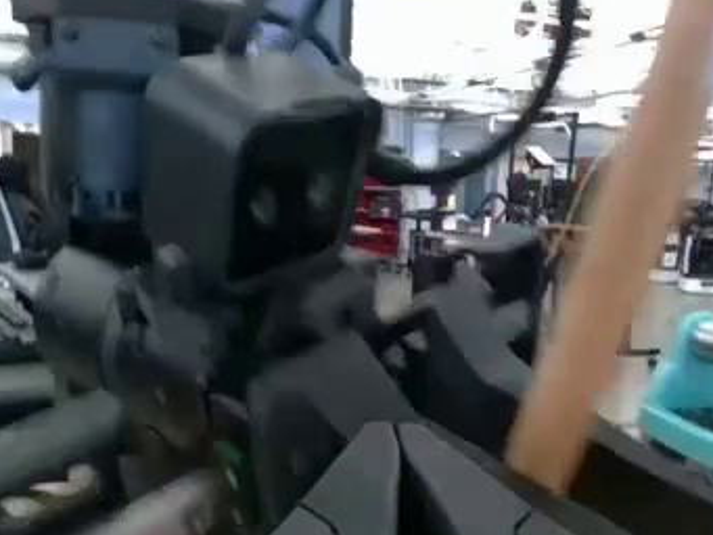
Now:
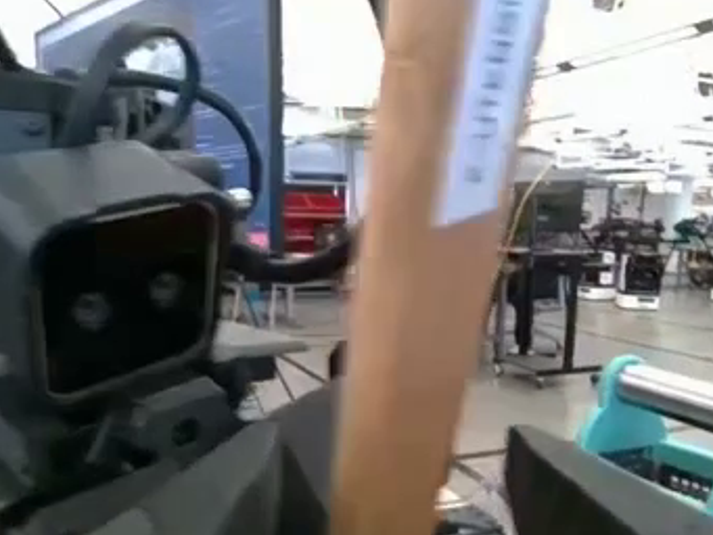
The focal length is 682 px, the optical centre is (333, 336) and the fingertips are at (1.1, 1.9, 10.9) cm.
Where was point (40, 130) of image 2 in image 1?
[170, 48]
